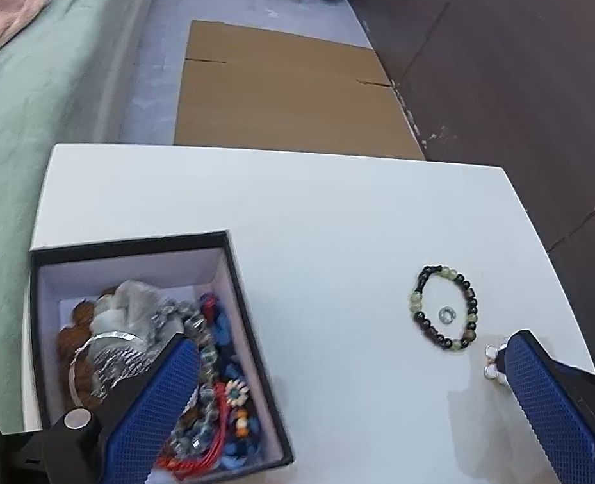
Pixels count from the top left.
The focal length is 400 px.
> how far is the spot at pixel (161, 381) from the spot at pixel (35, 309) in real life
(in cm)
It's about 10.8 centimeters.
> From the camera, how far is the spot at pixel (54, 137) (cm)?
Looks like 28.4 centimeters.
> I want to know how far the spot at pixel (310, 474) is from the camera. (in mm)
Maybe 198 millimeters.
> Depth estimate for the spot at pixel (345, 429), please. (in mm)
It's 217 millimeters away.
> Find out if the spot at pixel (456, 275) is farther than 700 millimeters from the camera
No
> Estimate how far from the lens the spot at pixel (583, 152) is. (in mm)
Maybe 601 millimeters.
